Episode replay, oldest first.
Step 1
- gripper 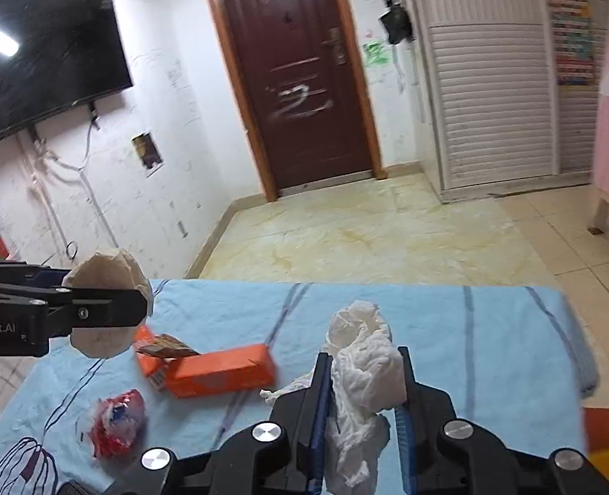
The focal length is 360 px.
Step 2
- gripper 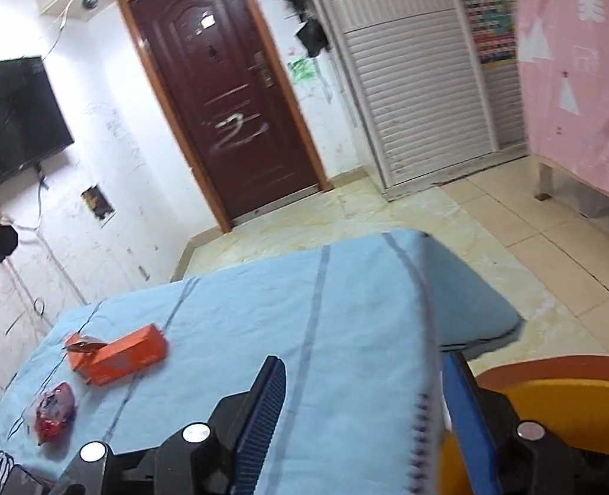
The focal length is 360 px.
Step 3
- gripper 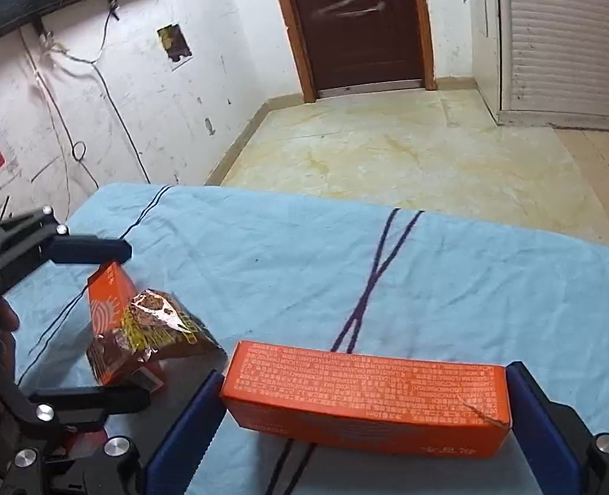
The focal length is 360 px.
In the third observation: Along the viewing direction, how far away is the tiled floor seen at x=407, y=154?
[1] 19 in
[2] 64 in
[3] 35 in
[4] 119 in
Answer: 2
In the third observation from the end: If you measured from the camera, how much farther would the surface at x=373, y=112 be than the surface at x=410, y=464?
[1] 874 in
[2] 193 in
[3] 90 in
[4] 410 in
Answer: 3
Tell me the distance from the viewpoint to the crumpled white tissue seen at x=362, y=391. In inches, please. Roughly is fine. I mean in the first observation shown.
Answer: 4 in.
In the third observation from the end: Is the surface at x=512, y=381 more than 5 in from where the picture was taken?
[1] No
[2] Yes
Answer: 2
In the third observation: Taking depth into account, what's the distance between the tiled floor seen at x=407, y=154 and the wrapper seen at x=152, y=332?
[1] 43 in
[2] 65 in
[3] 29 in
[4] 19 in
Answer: 2
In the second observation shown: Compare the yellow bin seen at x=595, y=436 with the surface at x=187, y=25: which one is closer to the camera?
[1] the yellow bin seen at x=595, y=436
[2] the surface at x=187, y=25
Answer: 1
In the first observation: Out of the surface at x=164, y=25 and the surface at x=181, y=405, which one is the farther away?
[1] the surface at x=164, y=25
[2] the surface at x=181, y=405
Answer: 1
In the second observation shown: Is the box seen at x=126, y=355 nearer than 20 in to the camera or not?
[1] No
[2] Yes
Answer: 2
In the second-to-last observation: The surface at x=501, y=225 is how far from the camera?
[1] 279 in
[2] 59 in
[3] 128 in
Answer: 2
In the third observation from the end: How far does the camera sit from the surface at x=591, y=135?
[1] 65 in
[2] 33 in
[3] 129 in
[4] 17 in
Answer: 1
